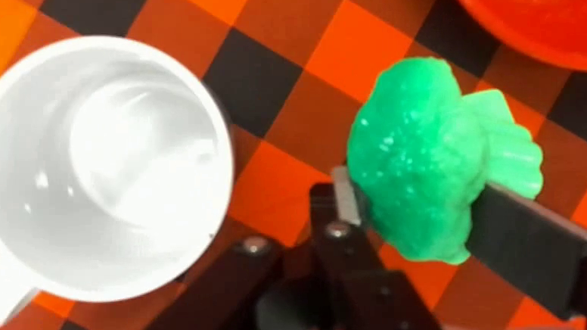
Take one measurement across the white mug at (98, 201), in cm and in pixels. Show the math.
Actual span ≈ 9.5 cm
Endpoints: (97, 35), (99, 302)
Apparent span = √((99 − 97)² + (302 − 35)²) = 267 px
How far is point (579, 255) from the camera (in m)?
0.120
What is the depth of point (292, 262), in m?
0.124
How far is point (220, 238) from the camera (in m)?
0.286
